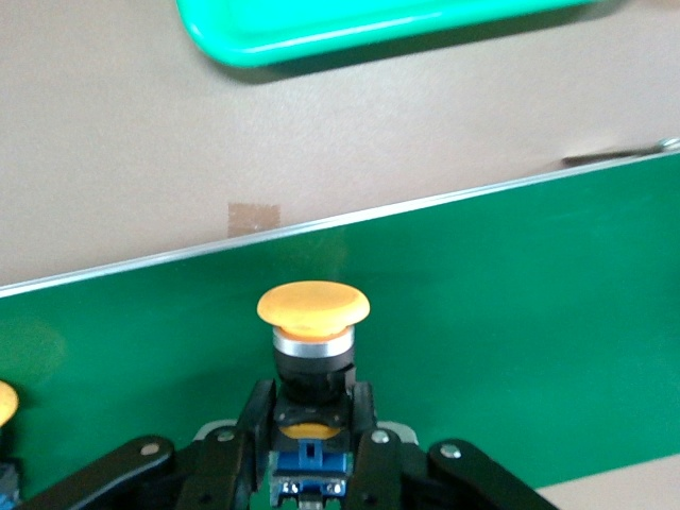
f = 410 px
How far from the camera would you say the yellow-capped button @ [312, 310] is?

13.9 centimetres

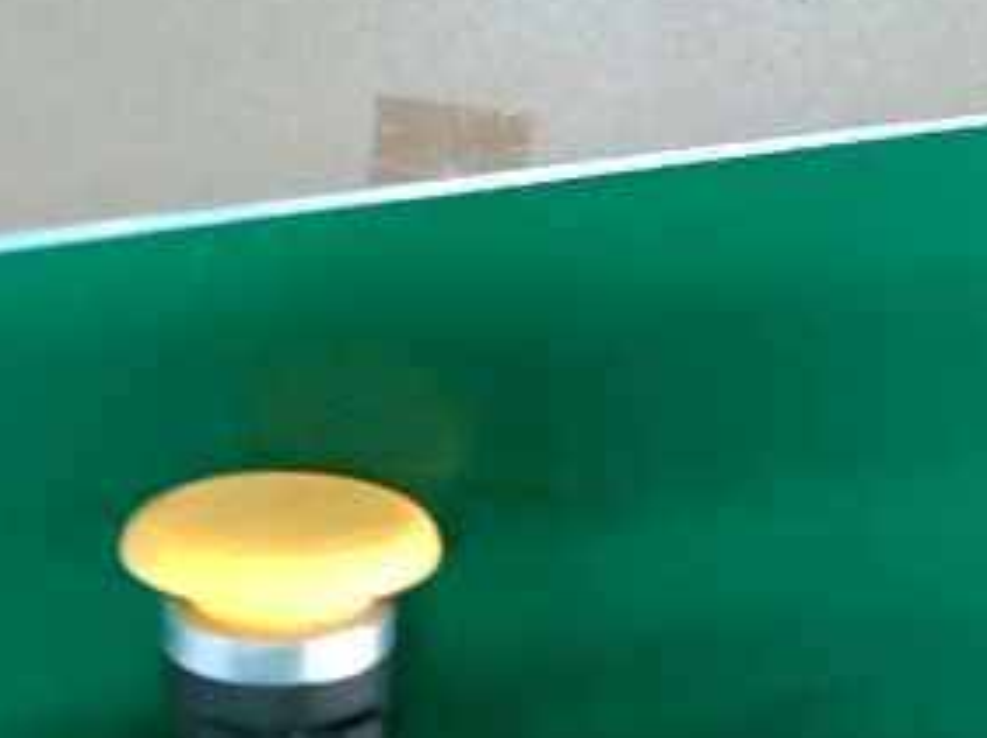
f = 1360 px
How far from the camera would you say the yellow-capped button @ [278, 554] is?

17.1 centimetres

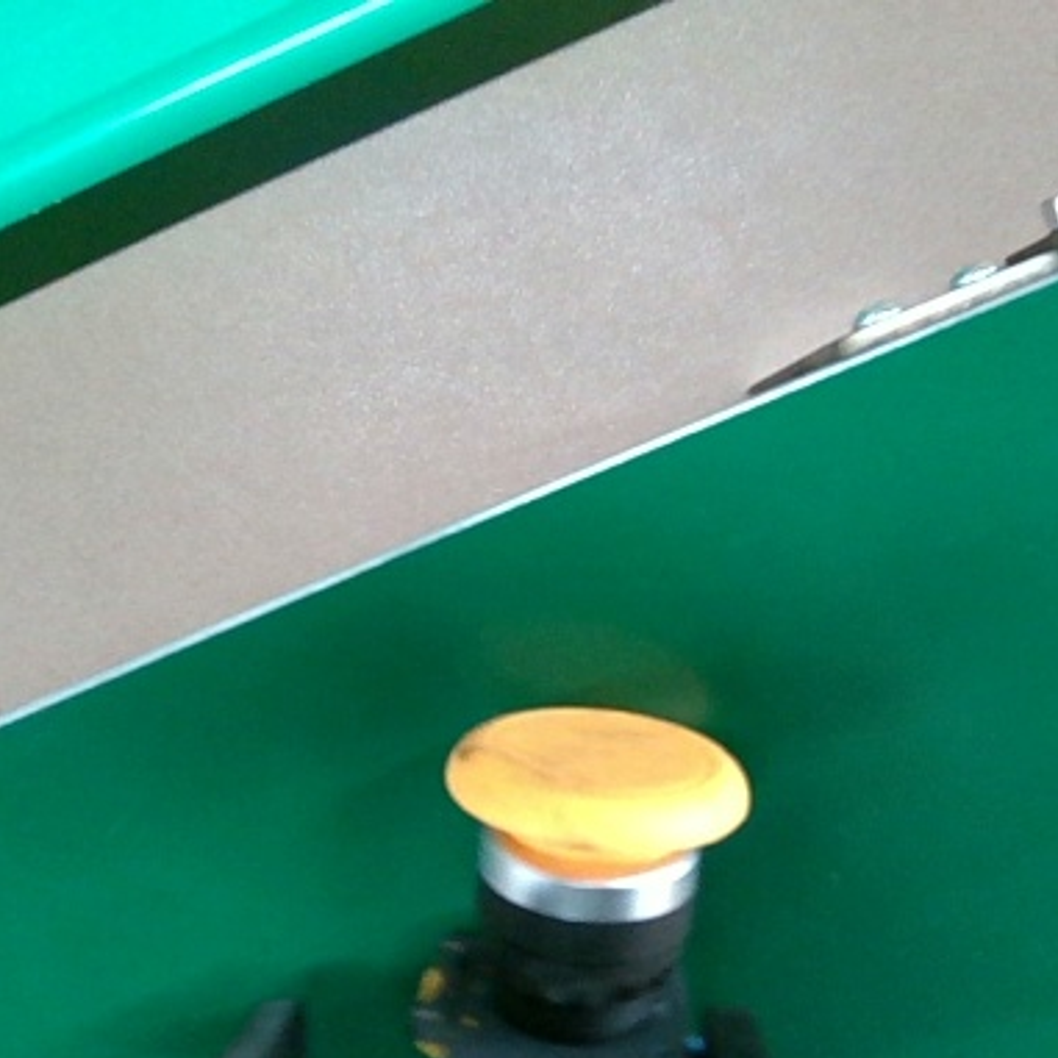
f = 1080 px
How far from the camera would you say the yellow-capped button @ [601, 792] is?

12.7 centimetres

